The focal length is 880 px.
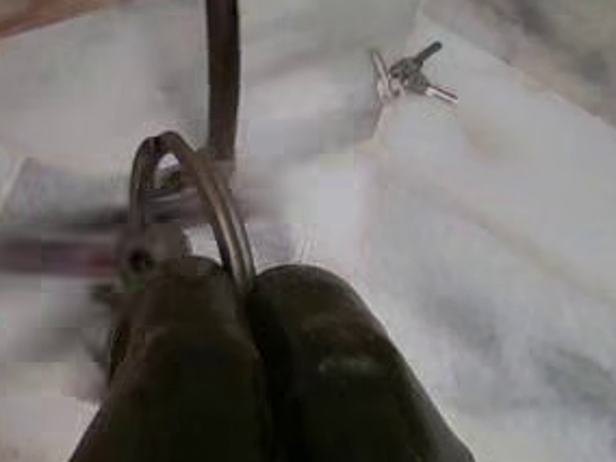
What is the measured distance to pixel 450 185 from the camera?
71.1cm

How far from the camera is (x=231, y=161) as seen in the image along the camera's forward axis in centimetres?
66.2

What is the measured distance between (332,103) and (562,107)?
0.613ft

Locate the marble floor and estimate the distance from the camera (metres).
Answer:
(525,280), 0.713 metres

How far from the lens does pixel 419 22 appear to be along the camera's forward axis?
28.59 inches

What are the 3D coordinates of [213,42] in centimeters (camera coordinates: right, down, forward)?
(-6.1, -11.9, 54.8)

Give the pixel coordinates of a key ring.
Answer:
[185, 189]

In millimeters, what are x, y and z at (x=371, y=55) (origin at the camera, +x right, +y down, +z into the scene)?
(48, -141, 715)

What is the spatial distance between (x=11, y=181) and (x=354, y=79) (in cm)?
28.3

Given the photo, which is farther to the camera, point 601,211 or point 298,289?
point 601,211

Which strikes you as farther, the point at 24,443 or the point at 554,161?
the point at 554,161

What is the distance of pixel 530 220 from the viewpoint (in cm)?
71.9

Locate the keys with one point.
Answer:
[16,252]

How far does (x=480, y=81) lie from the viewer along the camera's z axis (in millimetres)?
728

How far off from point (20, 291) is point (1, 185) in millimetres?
85

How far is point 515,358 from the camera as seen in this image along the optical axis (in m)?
0.703

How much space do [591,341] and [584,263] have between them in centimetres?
6.1

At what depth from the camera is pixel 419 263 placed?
2.292 feet

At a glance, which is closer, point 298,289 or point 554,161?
point 298,289

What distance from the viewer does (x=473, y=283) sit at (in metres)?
0.705
